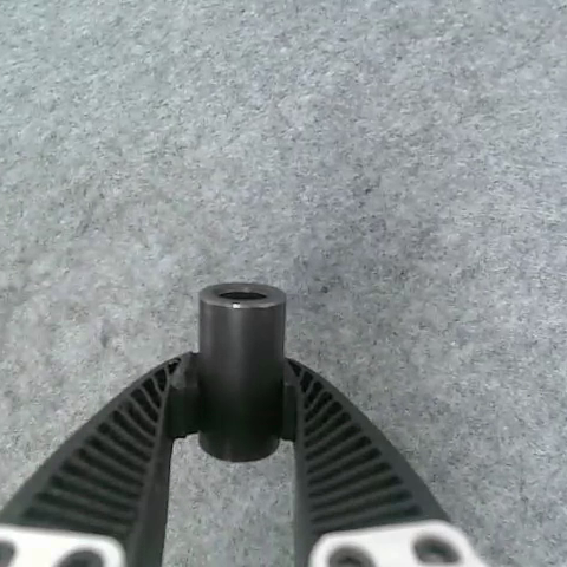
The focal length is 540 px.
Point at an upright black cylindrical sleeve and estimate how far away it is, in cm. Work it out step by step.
Pixel: (241, 337)
Edges: (241, 282), (241, 461)
Apparent size = 461 - 282 = 179 px
True size ≈ 4.3 cm
Distance from the camera = focal length · true size / apparent size = 540 · 4.3 / 179 = 13.0 cm
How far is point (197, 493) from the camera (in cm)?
21.8
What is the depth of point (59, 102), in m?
0.330
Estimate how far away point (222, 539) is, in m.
0.209
